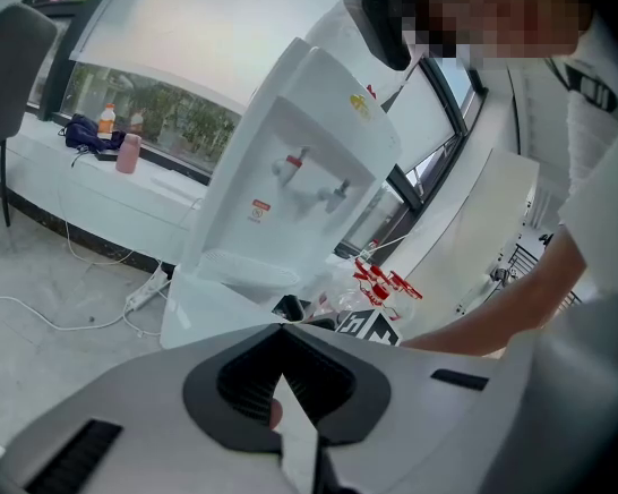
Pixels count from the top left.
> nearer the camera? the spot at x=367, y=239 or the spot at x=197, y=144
spot at x=197, y=144
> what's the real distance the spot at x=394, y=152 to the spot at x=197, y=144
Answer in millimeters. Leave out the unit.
882
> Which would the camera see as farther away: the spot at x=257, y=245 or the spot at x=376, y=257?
spot at x=376, y=257
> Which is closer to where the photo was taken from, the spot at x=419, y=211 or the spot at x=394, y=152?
spot at x=394, y=152
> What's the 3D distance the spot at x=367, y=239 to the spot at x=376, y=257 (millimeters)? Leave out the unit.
202
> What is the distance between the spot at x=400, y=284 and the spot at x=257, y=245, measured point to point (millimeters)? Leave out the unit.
939
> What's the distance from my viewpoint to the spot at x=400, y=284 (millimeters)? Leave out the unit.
977
